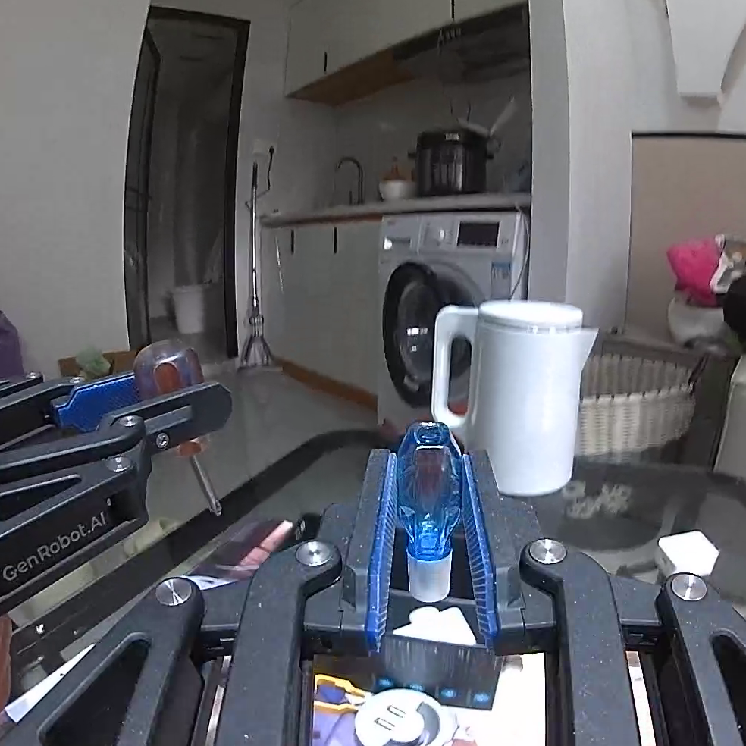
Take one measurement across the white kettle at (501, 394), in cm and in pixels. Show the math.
Real size ≈ 19.5 cm
Opposite edges: (432, 387), (579, 404)
Size in the image = √((579 - 432)² + (404 - 387)²) = 148 px
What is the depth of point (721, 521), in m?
0.456
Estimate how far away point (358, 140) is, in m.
2.589
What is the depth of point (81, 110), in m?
1.241
